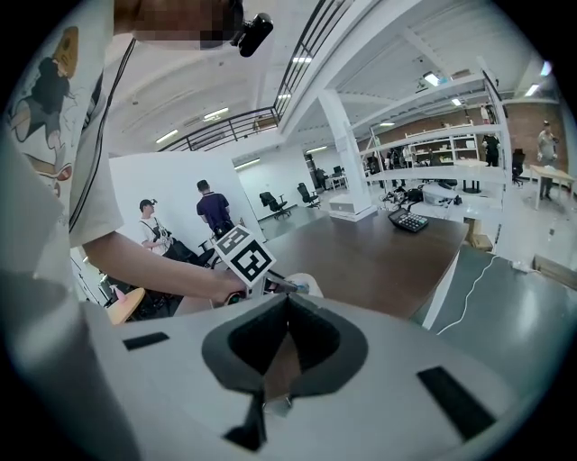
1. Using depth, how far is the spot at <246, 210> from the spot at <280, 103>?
Looks like 364 cm.
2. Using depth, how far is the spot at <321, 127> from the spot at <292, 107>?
Looks like 197 cm.
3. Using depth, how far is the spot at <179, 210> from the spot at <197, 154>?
Looks like 114 cm.
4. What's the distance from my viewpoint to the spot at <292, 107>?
Approximately 253 cm.
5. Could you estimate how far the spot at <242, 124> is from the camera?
That's 378 cm.
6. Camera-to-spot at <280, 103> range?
Roughly 336 cm.
